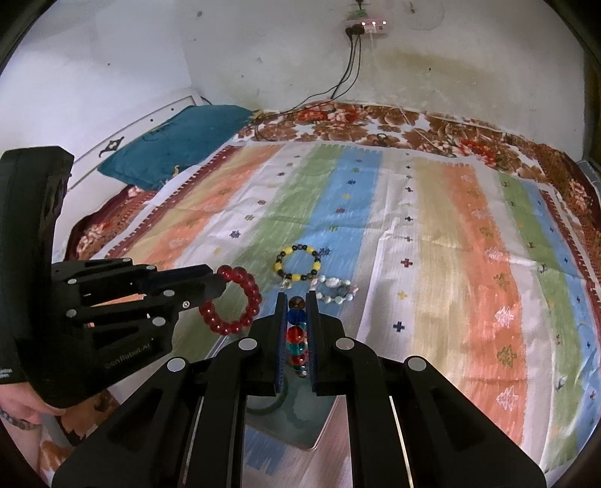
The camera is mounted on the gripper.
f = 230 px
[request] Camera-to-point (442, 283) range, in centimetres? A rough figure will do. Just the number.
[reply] 31
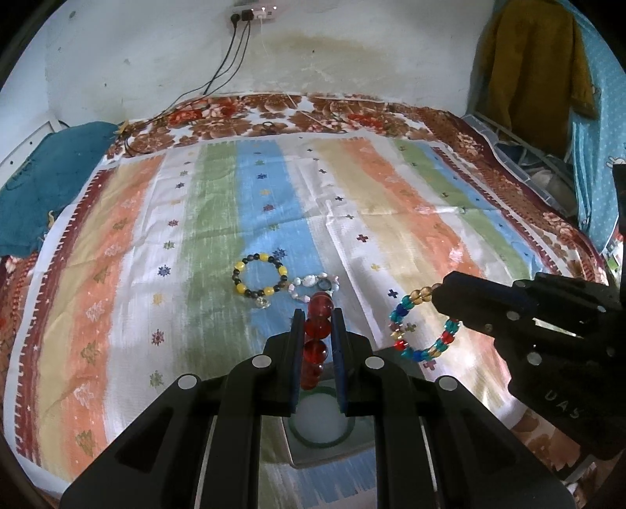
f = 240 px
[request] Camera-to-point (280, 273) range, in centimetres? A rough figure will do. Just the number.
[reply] 34
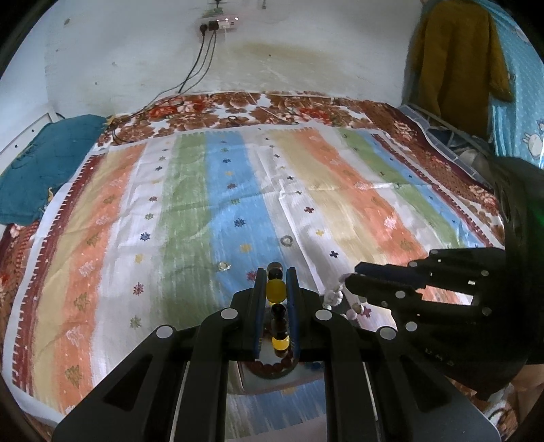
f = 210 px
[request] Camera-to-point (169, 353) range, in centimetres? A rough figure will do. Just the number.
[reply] 5
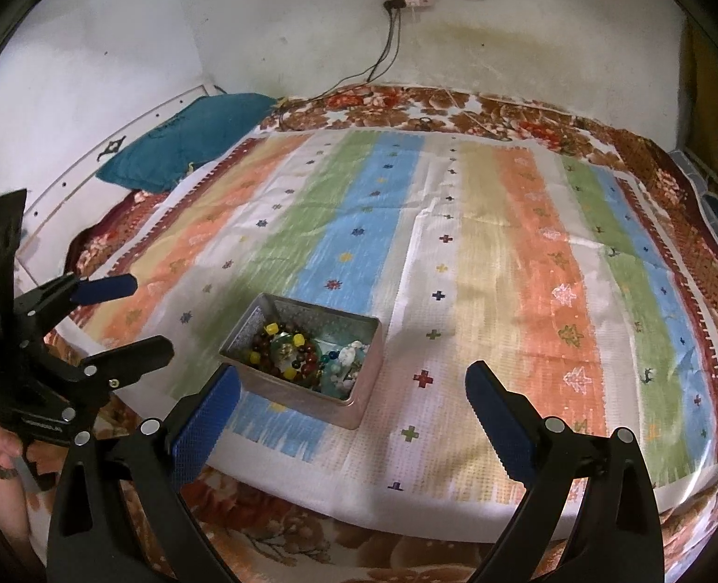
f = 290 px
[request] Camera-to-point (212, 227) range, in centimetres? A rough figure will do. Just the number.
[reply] 52
